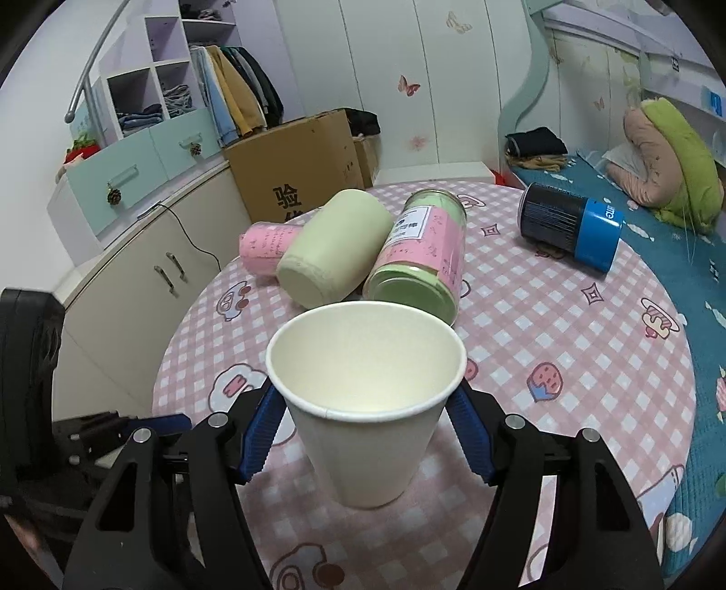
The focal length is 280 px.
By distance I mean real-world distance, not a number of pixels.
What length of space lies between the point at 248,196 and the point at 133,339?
752 millimetres

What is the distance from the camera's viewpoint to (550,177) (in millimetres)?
1047

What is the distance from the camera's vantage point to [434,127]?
4.548ft

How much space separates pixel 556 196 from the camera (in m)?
0.217

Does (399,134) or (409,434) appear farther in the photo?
(399,134)

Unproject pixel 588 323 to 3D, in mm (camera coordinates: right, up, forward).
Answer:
(189, -24, 177)

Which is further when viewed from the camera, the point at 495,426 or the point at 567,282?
the point at 567,282

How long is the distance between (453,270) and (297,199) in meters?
1.001

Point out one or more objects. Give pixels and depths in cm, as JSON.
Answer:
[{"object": "counter", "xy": [567, 345], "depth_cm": 17.0}]

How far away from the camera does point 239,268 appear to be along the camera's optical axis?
37.2 cm

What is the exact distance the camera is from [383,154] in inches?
61.05

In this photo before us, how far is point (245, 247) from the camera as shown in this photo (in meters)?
0.286

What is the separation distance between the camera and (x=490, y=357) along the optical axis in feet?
0.606

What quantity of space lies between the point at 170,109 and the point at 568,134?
6.996 ft

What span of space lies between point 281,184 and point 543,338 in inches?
41.97

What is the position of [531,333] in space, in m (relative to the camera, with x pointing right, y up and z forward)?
(0.132, -0.030, 0.189)

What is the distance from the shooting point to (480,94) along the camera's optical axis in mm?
1177

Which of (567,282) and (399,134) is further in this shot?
(399,134)
